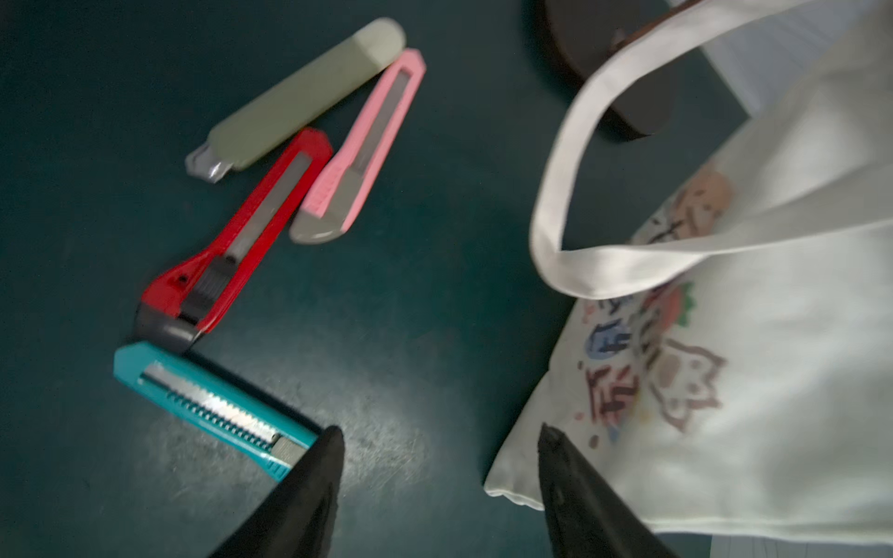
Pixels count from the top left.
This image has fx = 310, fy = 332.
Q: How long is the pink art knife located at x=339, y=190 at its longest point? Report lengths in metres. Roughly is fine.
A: 0.16 m
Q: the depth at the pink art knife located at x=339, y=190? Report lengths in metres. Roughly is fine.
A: 0.22 m
